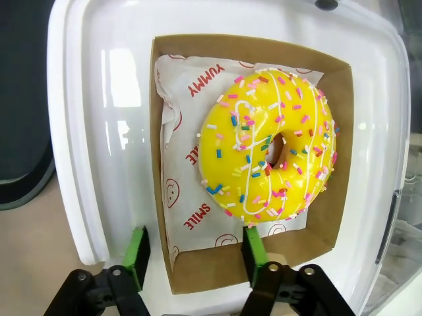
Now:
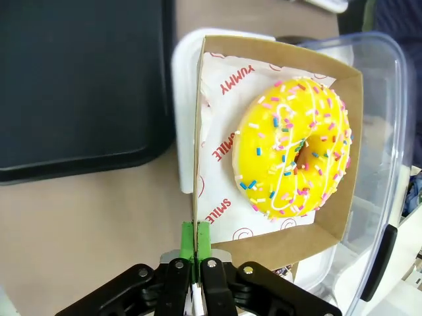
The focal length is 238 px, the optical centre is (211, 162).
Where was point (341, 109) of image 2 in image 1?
moved
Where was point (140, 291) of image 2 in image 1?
on the gripper
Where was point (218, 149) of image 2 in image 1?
moved
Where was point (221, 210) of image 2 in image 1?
moved
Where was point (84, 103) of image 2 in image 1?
out of view
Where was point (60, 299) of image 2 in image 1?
out of view
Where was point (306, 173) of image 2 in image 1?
moved
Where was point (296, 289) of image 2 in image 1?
on the gripper
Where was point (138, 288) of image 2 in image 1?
on the gripper
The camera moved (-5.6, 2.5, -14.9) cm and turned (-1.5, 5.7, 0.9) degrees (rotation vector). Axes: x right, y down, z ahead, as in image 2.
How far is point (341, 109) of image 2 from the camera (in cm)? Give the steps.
In image 1: it moved, so can't triangulate
Depth ≈ 12.3 cm
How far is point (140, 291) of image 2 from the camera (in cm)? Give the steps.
In image 1: it moves with the camera, so can't triangulate
Depth ≈ 8.5 cm
